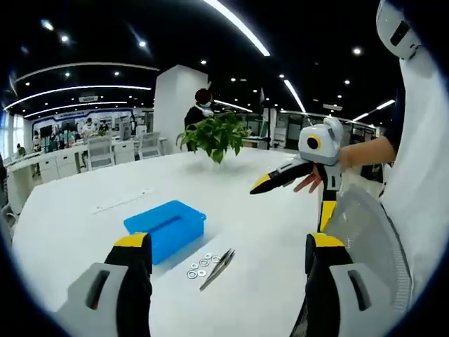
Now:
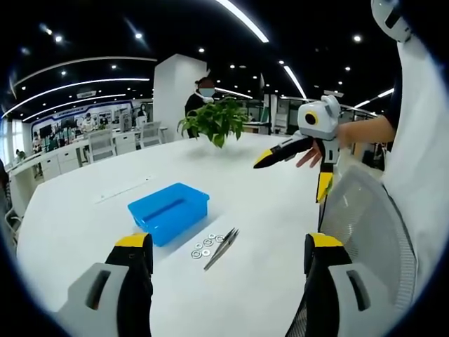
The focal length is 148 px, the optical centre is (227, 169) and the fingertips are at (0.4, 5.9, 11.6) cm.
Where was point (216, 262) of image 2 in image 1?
[212, 282]
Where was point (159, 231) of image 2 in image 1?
[155, 247]
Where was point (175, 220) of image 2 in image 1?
[171, 239]
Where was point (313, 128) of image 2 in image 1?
[315, 152]
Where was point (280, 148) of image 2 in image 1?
[279, 173]
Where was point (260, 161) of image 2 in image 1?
[257, 186]
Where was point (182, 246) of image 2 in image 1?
[177, 265]
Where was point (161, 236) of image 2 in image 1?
[157, 253]
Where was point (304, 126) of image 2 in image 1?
[305, 151]
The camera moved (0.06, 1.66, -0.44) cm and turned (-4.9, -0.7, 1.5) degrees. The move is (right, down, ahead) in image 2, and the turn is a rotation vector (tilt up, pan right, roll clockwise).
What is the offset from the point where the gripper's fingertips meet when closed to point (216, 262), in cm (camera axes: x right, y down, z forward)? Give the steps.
Same point in image 1: (212, 282)
Lens distortion: too large to triangulate
Depth by eye ≈ 22.3 cm
Right of the camera ≈ -1.9 cm
Down from the camera ≈ 16.4 cm
From the fingertips = (right, down, depth) - fingertips = (-1.9, 16.4, 22.3) - (0.4, 5.9, 11.6) = (-2.3, 10.5, 10.7) cm
Between the fingers? no
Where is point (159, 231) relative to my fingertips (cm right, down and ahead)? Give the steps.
Same point in image 1: (155, 247)
Lens distortion: too large to triangulate
Depth by eye ≈ 23.4 cm
Right of the camera ≈ -12.5 cm
Down from the camera ≈ 11.4 cm
From the fingertips = (right, down, depth) - fingertips = (-12.5, 11.4, 23.4) - (0.4, 5.9, 11.6) = (-12.9, 5.5, 11.8) cm
Between the fingers? no
